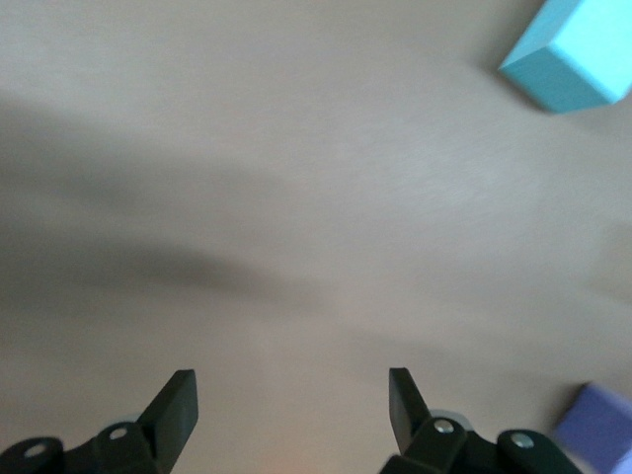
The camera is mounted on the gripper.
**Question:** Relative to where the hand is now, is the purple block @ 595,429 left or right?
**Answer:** Relative to the gripper, the purple block @ 595,429 is on the right.

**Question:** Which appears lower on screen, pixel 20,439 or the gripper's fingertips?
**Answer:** In the frame, pixel 20,439 appears lower than the gripper's fingertips.

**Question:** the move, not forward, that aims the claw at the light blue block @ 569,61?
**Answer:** In its own frame, the gripper should go toward the light blue block @ 569,61 by 168 mm to the right and 161 mm up.

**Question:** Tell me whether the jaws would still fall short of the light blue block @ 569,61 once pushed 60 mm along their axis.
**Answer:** Yes.

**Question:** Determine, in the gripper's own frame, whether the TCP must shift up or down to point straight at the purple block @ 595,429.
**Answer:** To aim directly at the purple block @ 595,429, the end effector must shift, in its own frame, down.

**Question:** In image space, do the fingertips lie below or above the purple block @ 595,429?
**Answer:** The fingertips appear above the purple block @ 595,429 in the camera image.

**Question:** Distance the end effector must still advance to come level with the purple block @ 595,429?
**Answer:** The approach depth from the fingertips to the purple block @ 595,429 is about 140 mm.

